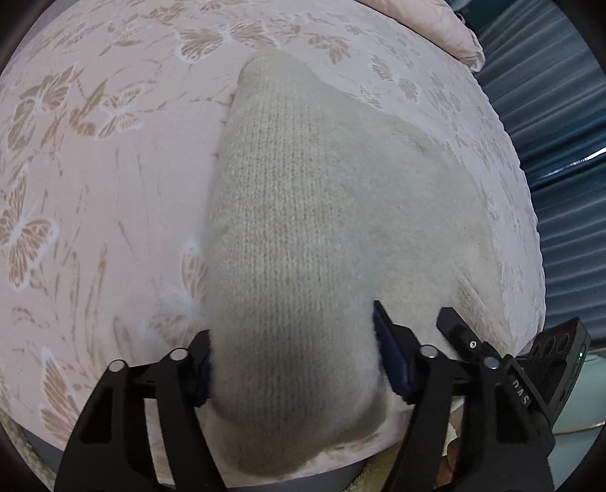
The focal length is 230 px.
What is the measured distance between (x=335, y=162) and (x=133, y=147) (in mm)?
159

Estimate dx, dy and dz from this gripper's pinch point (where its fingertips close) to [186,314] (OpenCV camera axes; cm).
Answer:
(-7.4, 1.0, 0.2)

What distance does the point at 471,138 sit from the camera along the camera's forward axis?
399 millimetres

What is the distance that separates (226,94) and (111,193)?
0.138 m

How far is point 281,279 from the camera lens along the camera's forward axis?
8.8 cm

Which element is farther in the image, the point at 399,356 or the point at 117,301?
the point at 117,301

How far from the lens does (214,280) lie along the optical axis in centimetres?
9.4

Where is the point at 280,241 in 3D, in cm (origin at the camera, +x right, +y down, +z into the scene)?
(-0.9, -0.2, 9.3)

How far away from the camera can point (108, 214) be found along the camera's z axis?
124 mm

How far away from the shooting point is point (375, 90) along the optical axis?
0.271 m

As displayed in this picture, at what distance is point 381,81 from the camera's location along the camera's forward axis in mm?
288

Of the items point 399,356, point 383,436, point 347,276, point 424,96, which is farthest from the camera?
point 424,96

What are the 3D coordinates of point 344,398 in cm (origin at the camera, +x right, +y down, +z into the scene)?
(1.7, 6.4, 8.1)

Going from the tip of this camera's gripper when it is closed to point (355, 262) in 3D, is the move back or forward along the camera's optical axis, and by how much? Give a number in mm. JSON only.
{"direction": "back", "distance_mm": 26}

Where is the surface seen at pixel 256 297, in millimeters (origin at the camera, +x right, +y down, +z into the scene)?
(-17, 20, 86)

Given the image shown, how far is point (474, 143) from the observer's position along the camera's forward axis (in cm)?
39.7

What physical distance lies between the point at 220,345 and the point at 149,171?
5.48 inches

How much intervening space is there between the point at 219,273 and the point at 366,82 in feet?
1.087

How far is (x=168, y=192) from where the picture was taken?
0.145 metres

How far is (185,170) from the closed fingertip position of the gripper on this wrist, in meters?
0.129

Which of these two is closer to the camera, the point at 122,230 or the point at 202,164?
the point at 122,230

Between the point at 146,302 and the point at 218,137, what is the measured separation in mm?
137

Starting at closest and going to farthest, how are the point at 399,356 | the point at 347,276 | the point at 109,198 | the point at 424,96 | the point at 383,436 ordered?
the point at 399,356 → the point at 347,276 → the point at 109,198 → the point at 383,436 → the point at 424,96

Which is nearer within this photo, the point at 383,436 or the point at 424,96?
the point at 383,436

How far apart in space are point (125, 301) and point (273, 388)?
0.377 feet

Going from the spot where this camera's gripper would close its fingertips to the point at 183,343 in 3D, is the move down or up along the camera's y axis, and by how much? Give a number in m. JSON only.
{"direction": "down", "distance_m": 0.028}

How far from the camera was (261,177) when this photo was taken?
10.4cm
